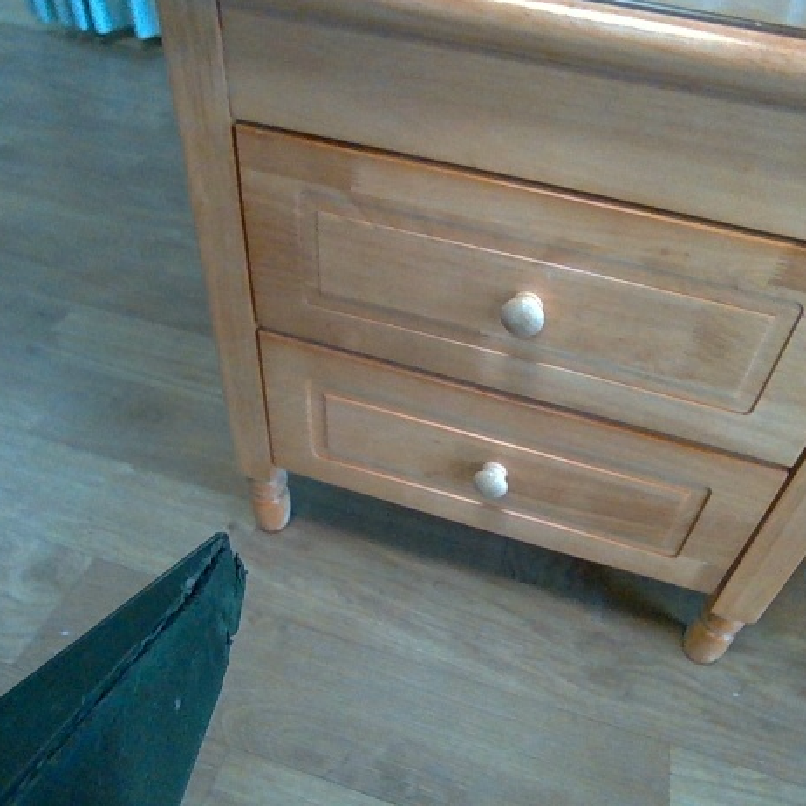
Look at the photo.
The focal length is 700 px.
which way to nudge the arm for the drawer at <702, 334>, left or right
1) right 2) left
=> 1
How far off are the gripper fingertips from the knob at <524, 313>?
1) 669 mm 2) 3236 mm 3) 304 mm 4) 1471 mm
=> 3
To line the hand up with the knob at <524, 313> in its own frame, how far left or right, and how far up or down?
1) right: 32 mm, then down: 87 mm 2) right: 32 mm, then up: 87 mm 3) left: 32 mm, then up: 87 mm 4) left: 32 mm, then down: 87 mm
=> 1
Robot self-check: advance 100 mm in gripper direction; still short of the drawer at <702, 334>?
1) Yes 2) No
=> 1
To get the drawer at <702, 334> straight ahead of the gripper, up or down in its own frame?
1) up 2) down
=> 2
